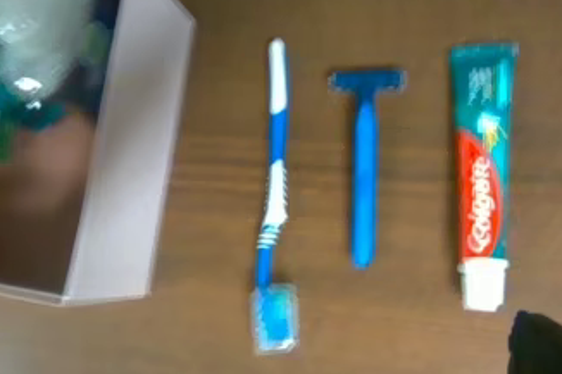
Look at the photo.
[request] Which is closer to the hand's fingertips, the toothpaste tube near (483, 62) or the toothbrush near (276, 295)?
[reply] toothbrush
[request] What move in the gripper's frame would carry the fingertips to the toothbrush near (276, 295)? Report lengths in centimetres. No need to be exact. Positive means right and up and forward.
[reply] (4, -15, 19)
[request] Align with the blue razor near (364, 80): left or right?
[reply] right
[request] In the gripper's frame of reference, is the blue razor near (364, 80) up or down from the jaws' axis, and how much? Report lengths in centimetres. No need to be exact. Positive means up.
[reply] -3
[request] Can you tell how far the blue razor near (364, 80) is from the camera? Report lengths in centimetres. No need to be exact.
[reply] 34
